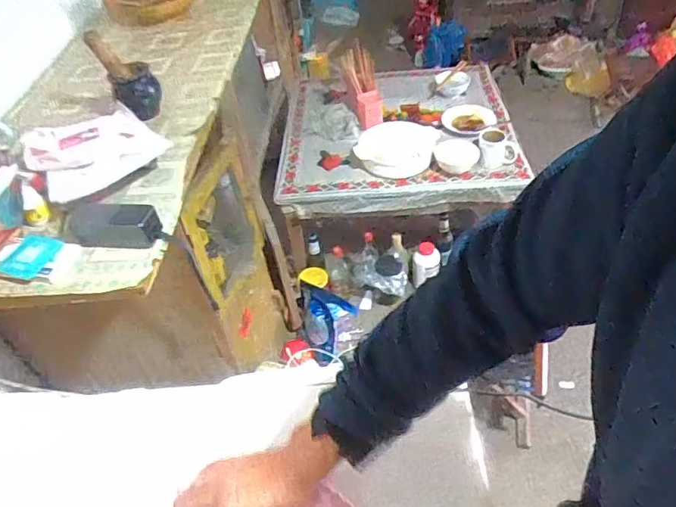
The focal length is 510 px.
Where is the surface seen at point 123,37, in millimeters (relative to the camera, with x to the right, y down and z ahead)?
(-612, -616, 1466)

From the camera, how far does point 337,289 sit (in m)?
1.772

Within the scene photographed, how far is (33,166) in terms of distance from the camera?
95.4 cm

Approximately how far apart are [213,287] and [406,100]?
3.786 ft

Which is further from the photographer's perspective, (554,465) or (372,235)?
(372,235)

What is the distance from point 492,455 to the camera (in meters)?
1.403

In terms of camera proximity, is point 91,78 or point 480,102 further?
point 480,102

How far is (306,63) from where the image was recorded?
2725 mm

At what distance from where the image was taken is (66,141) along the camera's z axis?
991 millimetres

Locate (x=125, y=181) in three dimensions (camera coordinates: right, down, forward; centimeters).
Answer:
(-37.5, -12.6, 90.9)

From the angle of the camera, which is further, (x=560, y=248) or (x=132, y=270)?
(x=132, y=270)

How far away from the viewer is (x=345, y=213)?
161.7 cm

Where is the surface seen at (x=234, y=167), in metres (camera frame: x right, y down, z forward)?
(-0.245, -0.204, 1.214)

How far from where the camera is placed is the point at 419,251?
71.50 inches

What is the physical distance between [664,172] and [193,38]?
4.487 feet

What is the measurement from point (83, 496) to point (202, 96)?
833mm

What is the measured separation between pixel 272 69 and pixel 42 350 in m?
1.303

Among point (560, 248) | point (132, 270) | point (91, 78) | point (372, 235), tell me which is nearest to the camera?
point (560, 248)

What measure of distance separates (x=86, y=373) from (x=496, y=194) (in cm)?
122.8

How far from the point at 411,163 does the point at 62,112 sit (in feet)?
3.171

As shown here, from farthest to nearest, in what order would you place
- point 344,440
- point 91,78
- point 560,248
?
point 91,78, point 344,440, point 560,248

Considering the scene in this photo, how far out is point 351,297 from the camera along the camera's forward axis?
180.1cm

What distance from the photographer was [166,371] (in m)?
1.232
